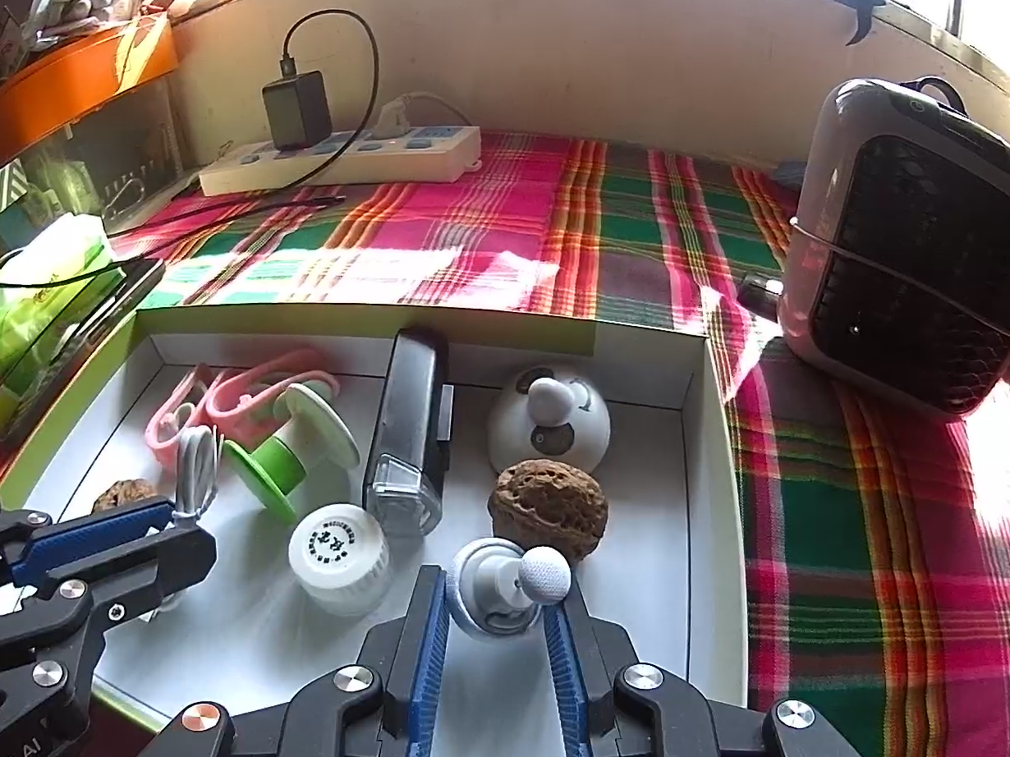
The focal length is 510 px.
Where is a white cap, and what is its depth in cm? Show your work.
Location: (337, 547)
Endpoints: (316, 510), (368, 612)
Size in the image = sqrt((368 - 316)^2 + (612 - 510)^2) = 114 px
Actual size ≈ 3.1 cm
Depth = focal length * actual size / size in the image = 510 * 3.1 / 114 = 13.9 cm
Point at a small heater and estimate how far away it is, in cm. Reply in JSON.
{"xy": [861, 302], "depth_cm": 15.1}
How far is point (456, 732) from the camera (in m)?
0.11
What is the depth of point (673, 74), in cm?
32.0
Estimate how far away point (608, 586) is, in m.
0.14
